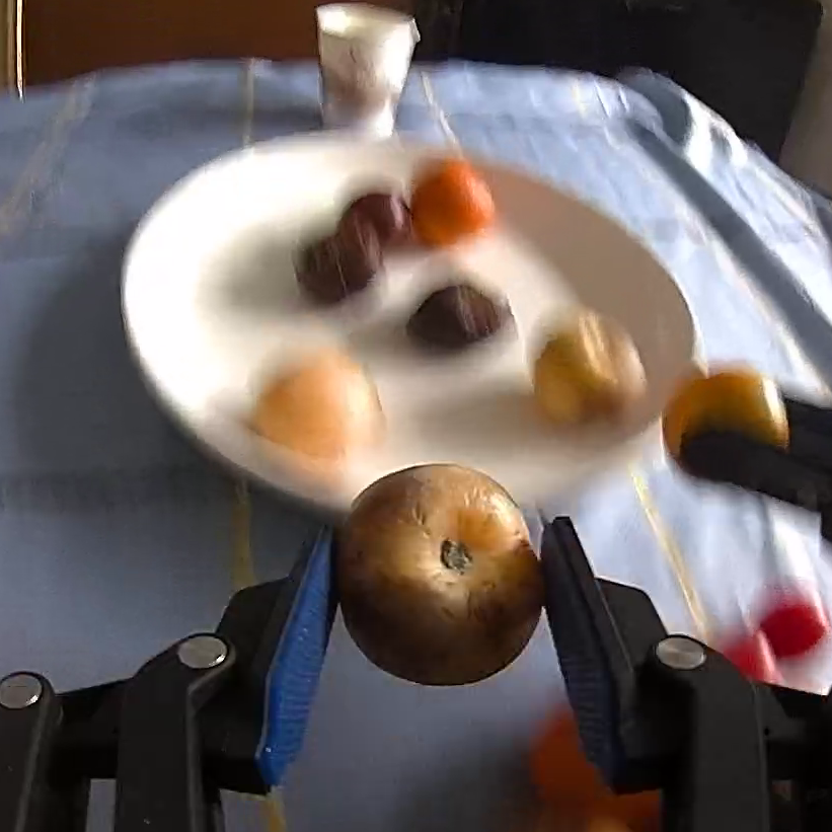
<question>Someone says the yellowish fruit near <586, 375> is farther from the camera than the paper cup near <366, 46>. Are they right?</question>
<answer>No</answer>
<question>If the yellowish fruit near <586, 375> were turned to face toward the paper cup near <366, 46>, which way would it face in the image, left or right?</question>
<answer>Left</answer>
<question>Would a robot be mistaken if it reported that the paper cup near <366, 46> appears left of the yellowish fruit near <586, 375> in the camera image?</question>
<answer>No</answer>
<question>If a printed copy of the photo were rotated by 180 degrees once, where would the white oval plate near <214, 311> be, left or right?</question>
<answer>Right</answer>
